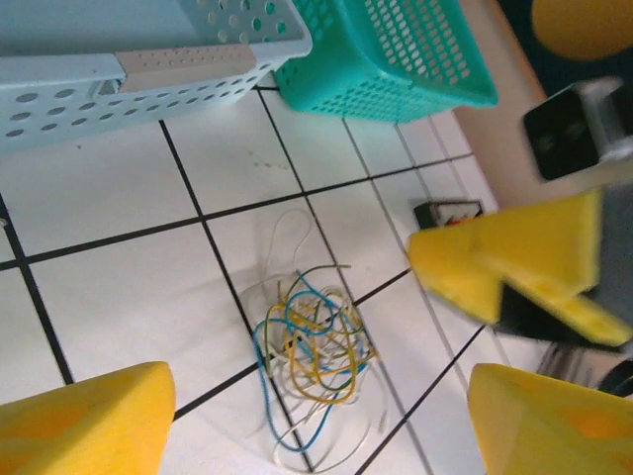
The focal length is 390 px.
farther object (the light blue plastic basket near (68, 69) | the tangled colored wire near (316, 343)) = tangled colored wire
